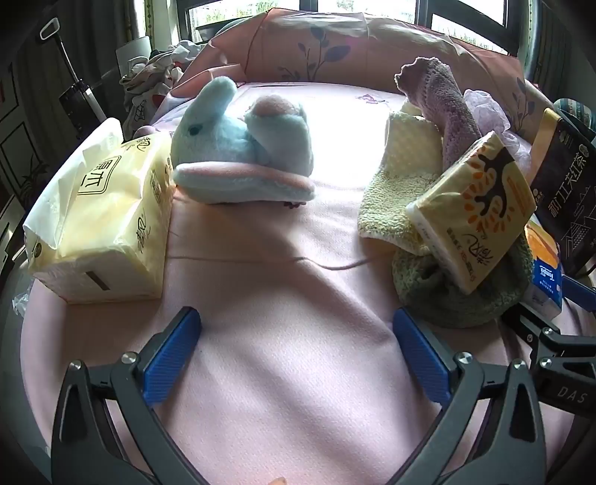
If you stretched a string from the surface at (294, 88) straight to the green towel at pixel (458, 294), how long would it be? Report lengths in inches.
approx. 16.4in

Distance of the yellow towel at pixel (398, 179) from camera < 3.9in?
no

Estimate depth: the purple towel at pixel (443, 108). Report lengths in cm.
approx. 10.9cm

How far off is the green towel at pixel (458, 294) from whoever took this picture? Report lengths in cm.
approx. 9.3cm

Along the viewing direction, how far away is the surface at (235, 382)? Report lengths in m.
approx. 0.085m

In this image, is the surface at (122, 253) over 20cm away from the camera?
no

